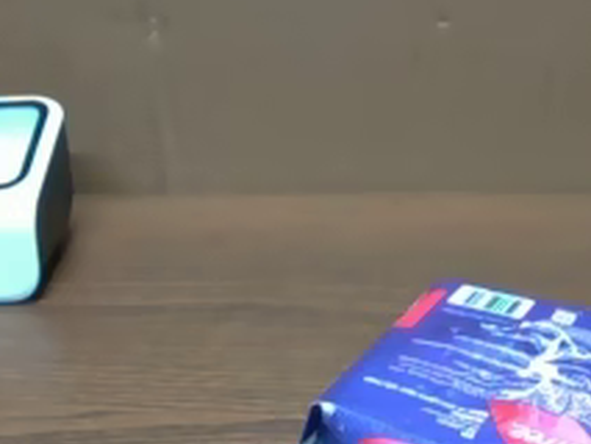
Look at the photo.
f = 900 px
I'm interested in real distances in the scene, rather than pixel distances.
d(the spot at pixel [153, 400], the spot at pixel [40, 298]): 132 mm
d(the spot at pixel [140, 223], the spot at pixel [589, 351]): 339 mm
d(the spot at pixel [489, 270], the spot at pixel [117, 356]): 217 mm
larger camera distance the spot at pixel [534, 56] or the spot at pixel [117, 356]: the spot at pixel [534, 56]
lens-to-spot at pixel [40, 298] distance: 519 mm
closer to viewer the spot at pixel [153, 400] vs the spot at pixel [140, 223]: the spot at pixel [153, 400]
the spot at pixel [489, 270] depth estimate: 527 mm
